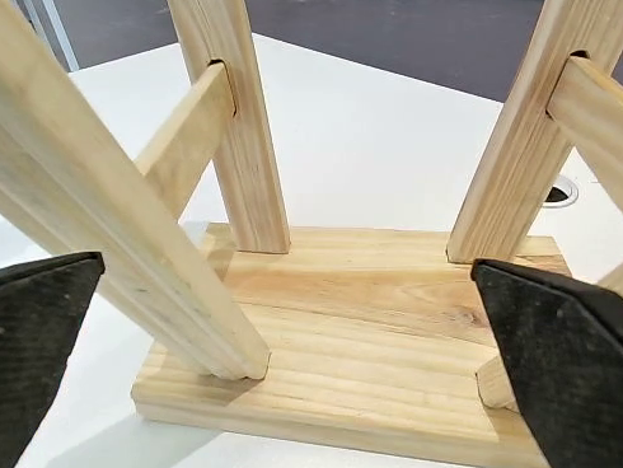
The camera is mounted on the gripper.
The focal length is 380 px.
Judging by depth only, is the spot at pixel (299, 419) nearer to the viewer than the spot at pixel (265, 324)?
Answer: yes
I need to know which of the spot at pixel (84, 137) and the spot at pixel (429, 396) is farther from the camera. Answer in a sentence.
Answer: Between the spot at pixel (84, 137) and the spot at pixel (429, 396), the one lying at greater depth is the spot at pixel (429, 396).
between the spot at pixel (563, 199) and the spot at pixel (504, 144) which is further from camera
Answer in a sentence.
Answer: Seen from the camera, of the spot at pixel (563, 199) and the spot at pixel (504, 144) the further one is the spot at pixel (563, 199).
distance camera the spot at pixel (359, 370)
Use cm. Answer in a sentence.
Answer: In camera coordinates, the spot at pixel (359, 370) has a depth of 19.6 cm.
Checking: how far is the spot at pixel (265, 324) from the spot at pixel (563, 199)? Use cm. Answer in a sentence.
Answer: Measured point to point, the spot at pixel (265, 324) and the spot at pixel (563, 199) are 26.7 cm apart.
